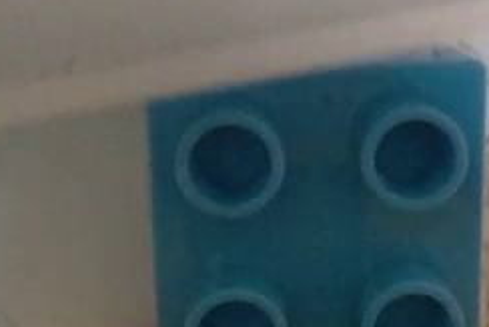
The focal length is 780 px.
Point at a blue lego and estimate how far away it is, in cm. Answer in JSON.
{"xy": [321, 195], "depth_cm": 7.2}
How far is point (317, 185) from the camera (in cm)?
7.2
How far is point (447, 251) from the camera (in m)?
0.074
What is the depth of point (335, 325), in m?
0.074
